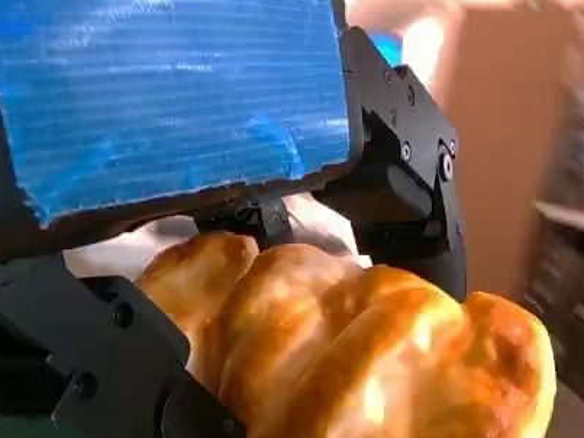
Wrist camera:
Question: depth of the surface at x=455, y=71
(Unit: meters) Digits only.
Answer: 3.85

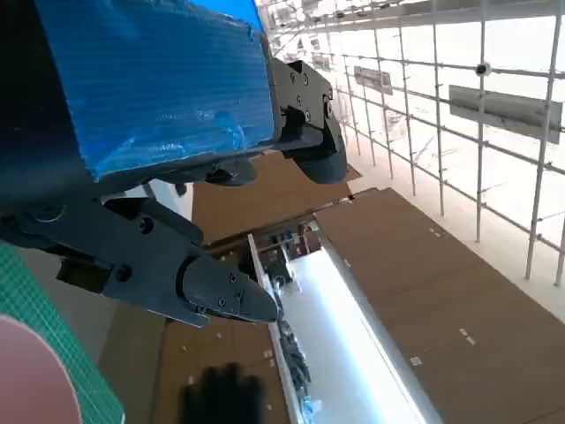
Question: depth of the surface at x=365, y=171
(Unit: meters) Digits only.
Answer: 4.75

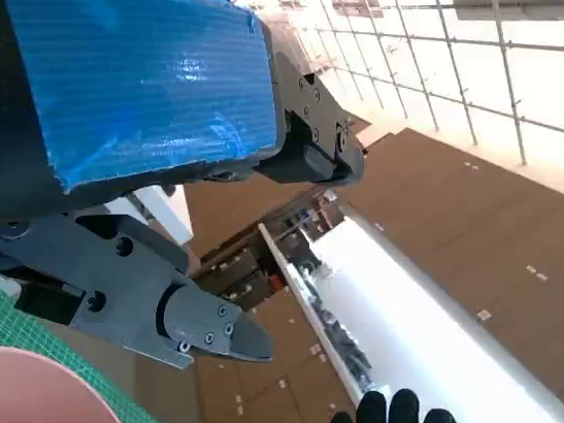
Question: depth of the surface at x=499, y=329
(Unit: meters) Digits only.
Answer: 1.82

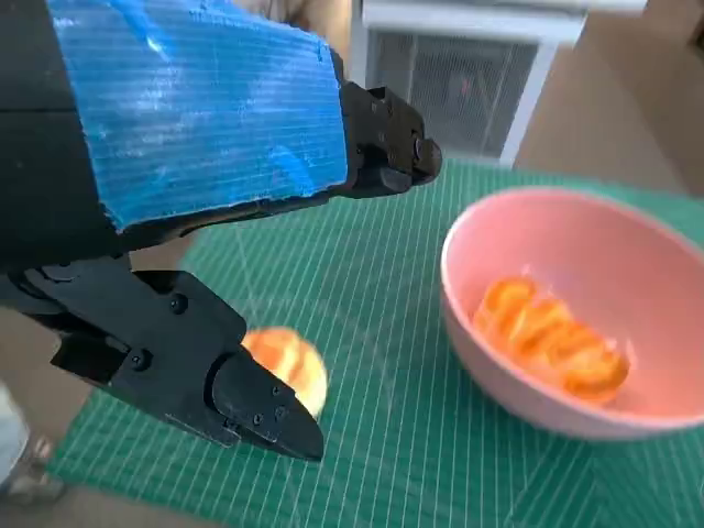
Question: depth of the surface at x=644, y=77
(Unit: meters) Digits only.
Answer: 2.35

